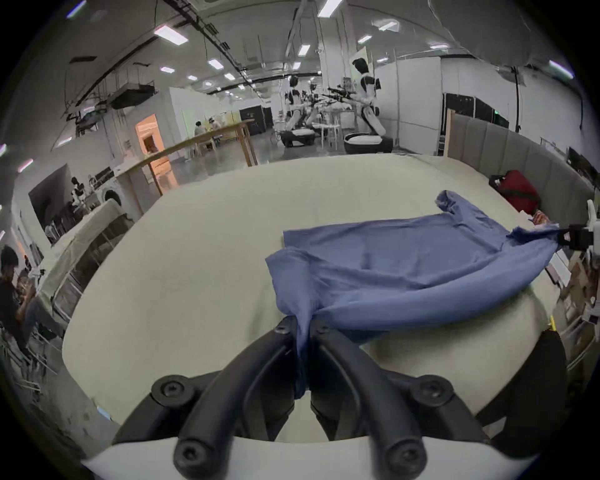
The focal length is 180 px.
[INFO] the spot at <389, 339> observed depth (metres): 0.21
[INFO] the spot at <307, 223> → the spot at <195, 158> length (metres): 6.38
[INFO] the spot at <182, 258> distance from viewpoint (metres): 0.40
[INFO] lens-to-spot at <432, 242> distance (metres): 0.32
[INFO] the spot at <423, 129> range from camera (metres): 2.01
